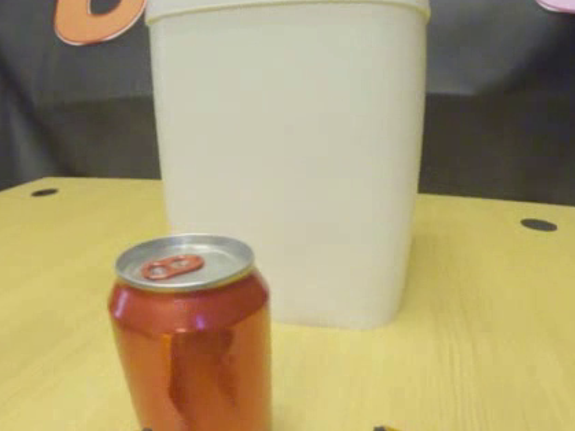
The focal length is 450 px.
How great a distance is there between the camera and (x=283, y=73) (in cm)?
26.9

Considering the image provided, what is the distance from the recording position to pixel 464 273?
0.408 metres

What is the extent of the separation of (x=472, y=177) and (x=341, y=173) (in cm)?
50.3

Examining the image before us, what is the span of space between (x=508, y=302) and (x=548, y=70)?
496mm

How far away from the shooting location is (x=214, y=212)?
31.7cm

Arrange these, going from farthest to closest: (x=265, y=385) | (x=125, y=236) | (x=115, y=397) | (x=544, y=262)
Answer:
(x=125, y=236), (x=544, y=262), (x=115, y=397), (x=265, y=385)

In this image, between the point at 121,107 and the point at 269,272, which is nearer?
the point at 269,272

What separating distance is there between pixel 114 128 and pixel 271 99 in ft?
2.289

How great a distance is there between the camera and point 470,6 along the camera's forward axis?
61.3cm

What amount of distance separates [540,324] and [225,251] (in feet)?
0.894

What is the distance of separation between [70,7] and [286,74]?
2.874ft

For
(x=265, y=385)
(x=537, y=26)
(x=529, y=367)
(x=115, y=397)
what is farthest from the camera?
(x=537, y=26)

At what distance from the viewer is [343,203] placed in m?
0.293

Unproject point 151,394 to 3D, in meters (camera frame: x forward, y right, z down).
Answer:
(0.156, -0.054, 0.080)

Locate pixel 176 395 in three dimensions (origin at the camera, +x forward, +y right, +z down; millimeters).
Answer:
(153, -43, 79)

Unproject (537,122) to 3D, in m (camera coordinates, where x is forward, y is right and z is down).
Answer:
(0.631, 0.414, -0.181)

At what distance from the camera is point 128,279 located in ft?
0.497

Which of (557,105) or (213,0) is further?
(557,105)

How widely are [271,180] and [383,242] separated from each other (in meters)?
0.091

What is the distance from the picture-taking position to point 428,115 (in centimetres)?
68.9

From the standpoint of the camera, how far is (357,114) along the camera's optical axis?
0.270 metres

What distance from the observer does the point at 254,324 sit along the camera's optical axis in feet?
0.529

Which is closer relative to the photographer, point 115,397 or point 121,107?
point 115,397
